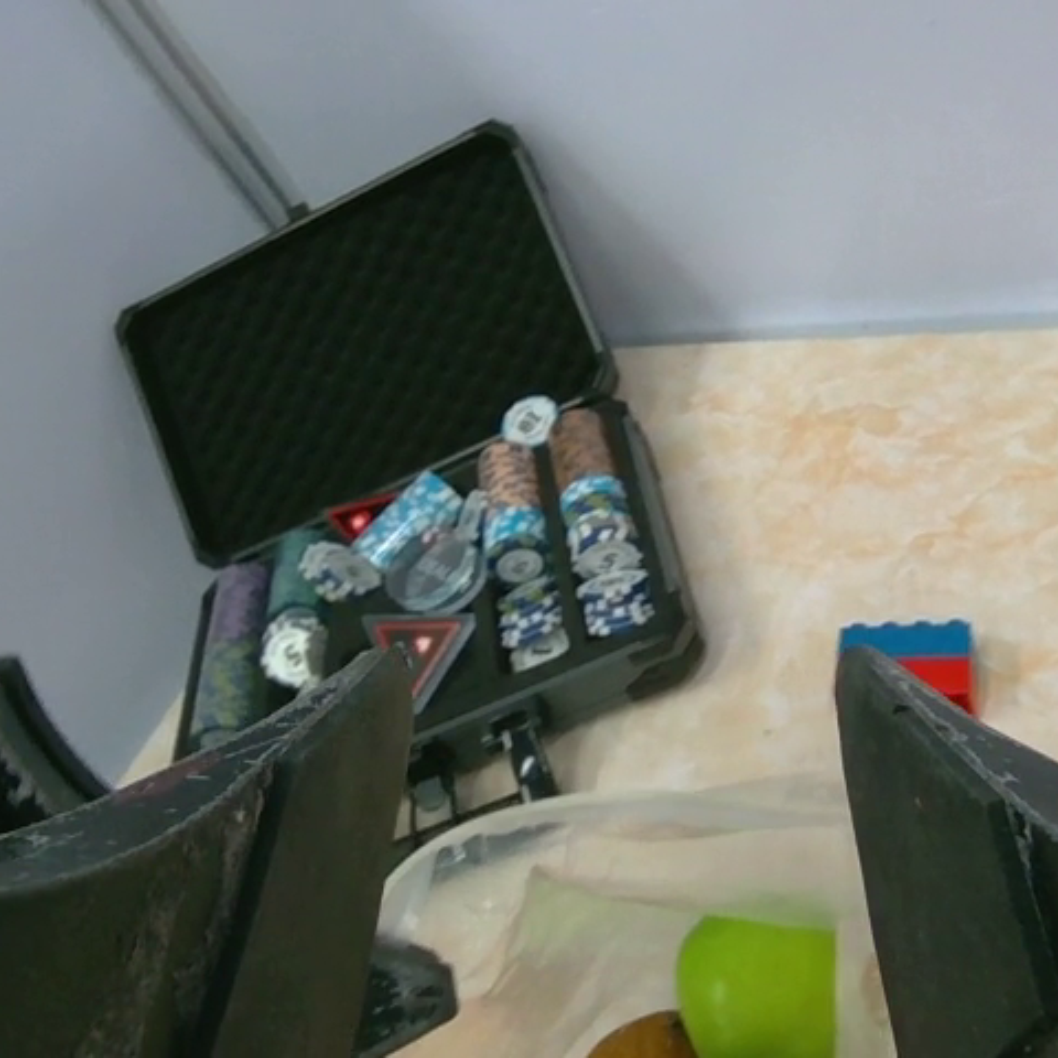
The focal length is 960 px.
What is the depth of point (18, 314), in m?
0.648
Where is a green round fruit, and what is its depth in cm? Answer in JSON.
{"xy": [757, 1001], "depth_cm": 35.2}
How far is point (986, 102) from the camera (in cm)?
53.9
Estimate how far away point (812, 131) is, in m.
0.593
